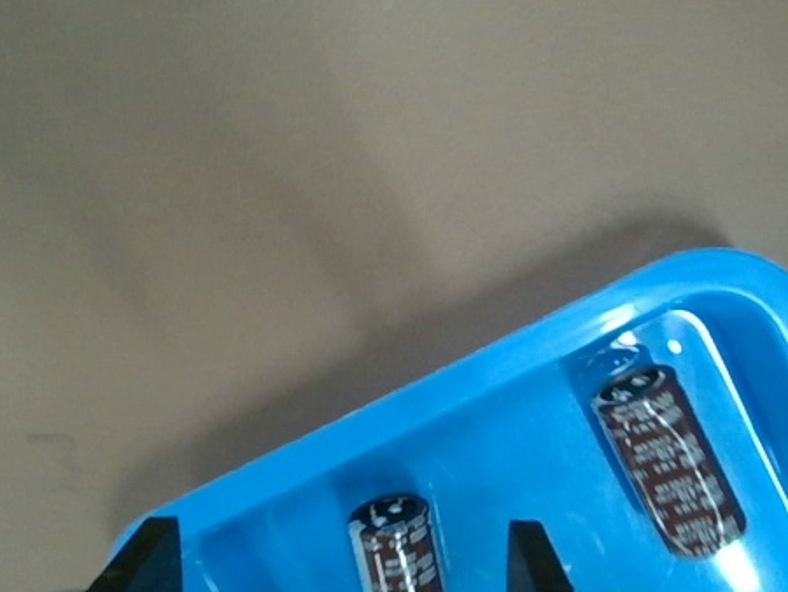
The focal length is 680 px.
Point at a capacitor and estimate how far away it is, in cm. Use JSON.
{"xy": [398, 571], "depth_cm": 23.5}
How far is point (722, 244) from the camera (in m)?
0.237
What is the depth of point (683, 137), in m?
0.231
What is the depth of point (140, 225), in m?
0.252
